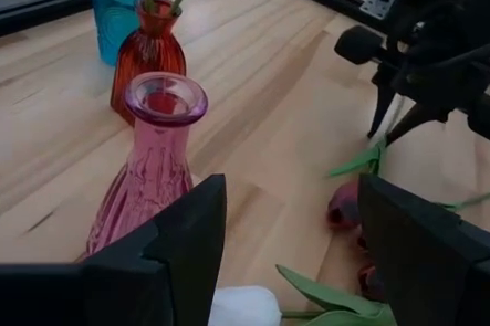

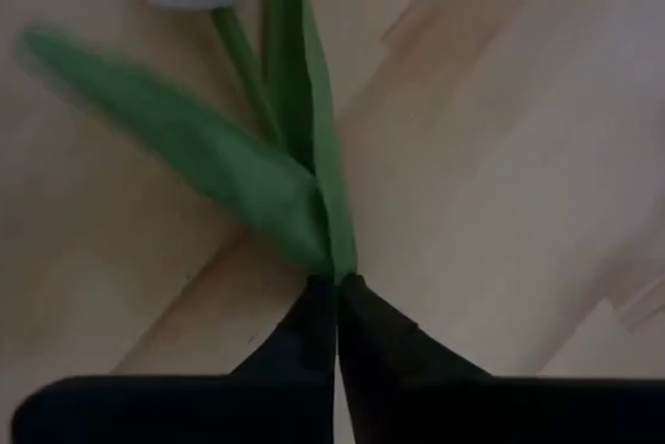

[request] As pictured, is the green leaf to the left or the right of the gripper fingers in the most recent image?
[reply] left
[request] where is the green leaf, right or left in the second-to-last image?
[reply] right
